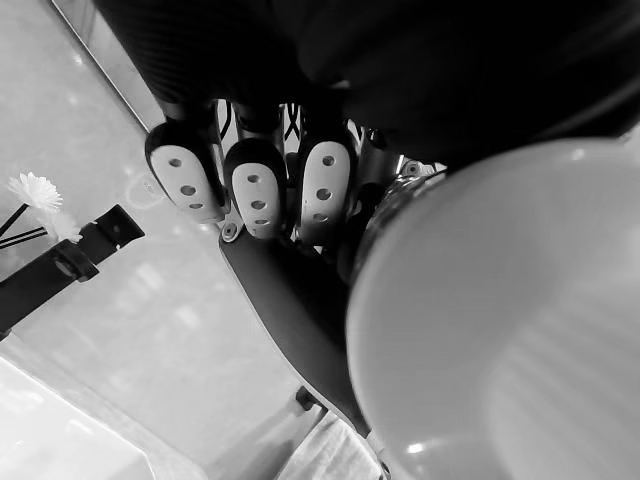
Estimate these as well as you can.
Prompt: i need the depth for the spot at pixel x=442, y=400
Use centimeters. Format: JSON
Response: {"result_cm": 5.3}

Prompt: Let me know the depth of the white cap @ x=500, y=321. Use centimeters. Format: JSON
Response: {"result_cm": 5.0}

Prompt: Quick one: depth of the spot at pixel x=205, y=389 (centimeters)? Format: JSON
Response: {"result_cm": 45.4}

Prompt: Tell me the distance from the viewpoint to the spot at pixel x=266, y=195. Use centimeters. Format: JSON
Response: {"result_cm": 10.6}

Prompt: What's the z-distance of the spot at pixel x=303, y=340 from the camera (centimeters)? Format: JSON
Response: {"result_cm": 11.3}

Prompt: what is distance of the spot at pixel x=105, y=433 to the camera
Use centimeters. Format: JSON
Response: {"result_cm": 36.4}

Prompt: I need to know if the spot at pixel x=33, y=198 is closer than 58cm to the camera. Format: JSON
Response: {"result": true}

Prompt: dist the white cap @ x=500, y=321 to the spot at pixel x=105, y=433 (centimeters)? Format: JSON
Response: {"result_cm": 48.6}

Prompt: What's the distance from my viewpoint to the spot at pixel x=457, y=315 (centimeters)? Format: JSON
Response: {"result_cm": 5.1}

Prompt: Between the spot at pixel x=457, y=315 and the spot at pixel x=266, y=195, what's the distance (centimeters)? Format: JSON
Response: {"result_cm": 7.7}

